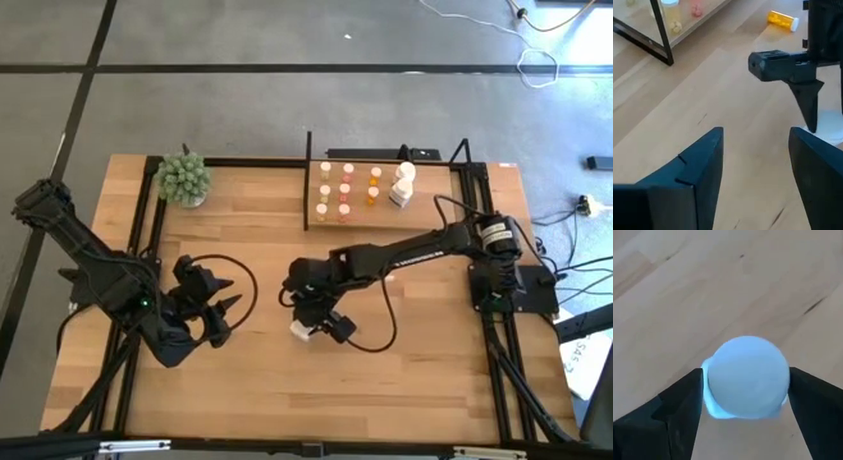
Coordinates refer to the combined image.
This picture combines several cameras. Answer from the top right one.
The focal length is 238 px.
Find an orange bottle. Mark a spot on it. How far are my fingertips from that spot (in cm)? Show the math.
Where the fingertips would meet: pixel (754, 141), depth ≈ 11.0 cm
Orange bottle: pixel (782, 19), depth ≈ 48.9 cm
Ahead = object depth - fingertip depth = 48.9 - 11.0 = 37.9 cm
Right of the fingertips ≈ 9.3 cm
Down from the fingertips ≈ -18.6 cm
Total distance = sqrt(ahead^2 + right^2 + down^2) = sqrt(37.9^2 + 9.3^2 + (-18.6)^2) = 43.2 cm
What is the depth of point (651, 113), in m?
0.373
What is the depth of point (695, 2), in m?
0.420
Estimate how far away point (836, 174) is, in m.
0.065
